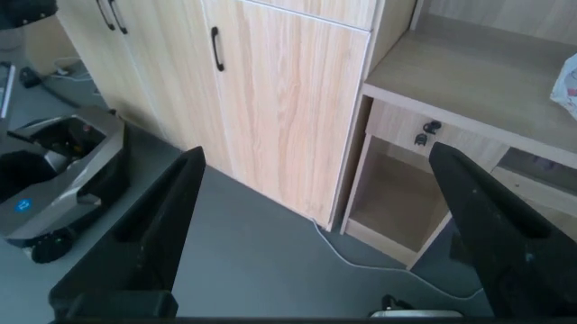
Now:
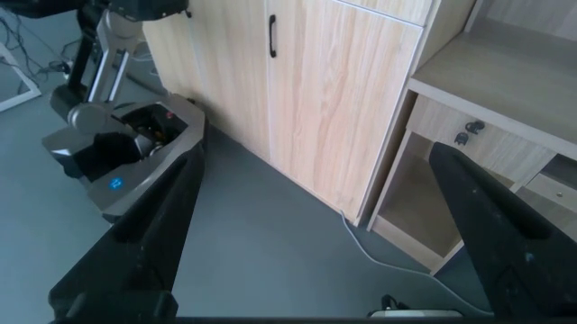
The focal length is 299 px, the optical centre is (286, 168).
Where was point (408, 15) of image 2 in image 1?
[354, 20]
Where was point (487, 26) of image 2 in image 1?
[430, 21]
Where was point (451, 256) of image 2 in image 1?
[424, 251]
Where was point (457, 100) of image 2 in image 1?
[412, 102]
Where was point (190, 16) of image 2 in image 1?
[126, 32]
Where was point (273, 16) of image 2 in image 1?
[215, 28]
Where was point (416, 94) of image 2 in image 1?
[371, 99]
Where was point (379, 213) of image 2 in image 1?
[350, 216]
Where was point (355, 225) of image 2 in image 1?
[328, 230]
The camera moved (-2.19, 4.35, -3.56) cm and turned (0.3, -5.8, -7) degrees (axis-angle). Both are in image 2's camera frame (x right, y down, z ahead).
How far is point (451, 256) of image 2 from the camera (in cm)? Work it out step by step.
Same point in image 1: (424, 251)
Lens distortion: small
Without the rotation = (424, 251) rotated by (-0.3, 5.8, 7) degrees = (451, 276)
Shift in y = 276 - 256 = 20 px
Pixels from centre = 276 - 168 = 108 px
Depth = (focal length * move down - pixels from centre * move ahead) / shift = (299 * 4.35 - 108 * (-3.56)) / 20 = (1300.65 - (-384.48)) / 20 = 1685.13 / 20 = 84.3 cm
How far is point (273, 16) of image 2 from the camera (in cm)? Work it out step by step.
Same point in image 1: (215, 28)
Lens distortion: small
Without the rotation = (215, 28) rotated by (-0.3, 5.8, 7) degrees = (263, 26)
Shift in x = 263 - 273 = -10 px
Pixels from centre = 263 - 286 = -23 px
Depth = (focal length * move right - pixels from centre * move ahead) / shift = (299 * (-2.19) - (-23) * (-3.56)) / (-10) = (-654.81 - 81.88) / (-10) = -736.69 / (-10) = 73.7 cm
